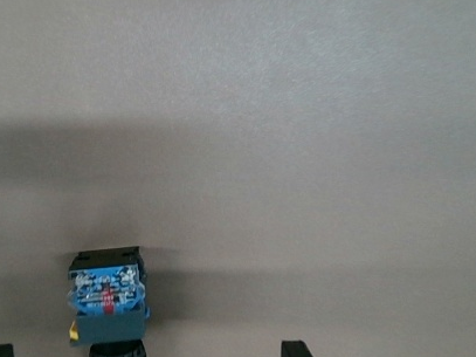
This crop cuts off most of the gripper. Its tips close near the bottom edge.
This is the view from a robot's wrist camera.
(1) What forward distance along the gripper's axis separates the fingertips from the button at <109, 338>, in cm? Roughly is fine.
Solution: Around 4 cm forward.
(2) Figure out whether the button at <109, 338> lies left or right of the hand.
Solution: I'm going with left.
